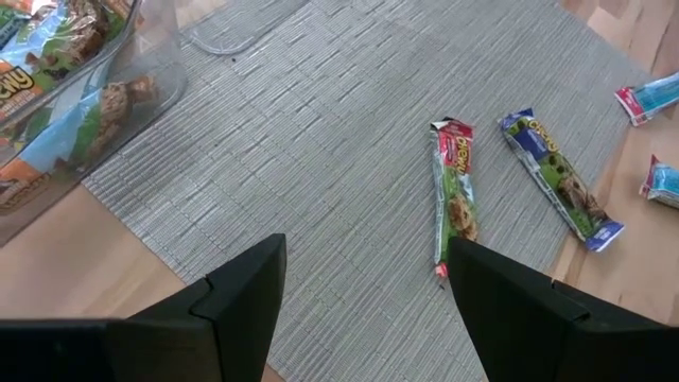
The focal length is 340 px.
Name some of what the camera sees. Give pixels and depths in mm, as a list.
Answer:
- red-tipped bar (452,190): 287 mm
- purple-tipped bar (558,177): 317 mm

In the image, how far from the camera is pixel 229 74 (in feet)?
1.001

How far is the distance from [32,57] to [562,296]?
32.2cm

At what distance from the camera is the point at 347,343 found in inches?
9.80

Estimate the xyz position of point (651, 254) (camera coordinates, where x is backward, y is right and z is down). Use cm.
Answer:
(-32.6, 29.7, 5.7)

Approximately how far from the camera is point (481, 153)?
0.326m

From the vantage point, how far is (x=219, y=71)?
304mm

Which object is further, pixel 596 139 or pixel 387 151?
pixel 596 139

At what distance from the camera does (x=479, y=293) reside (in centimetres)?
8.7

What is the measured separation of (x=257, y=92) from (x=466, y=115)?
201 mm

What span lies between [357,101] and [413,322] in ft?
0.648

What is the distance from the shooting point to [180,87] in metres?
0.292

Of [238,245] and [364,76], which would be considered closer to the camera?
[238,245]

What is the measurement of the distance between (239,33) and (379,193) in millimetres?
200

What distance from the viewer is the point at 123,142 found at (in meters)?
0.265

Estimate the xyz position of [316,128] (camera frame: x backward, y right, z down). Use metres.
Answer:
(-0.303, -0.023, -0.057)

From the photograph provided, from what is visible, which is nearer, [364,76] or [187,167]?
[187,167]

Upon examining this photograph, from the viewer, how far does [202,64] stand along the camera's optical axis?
303 millimetres
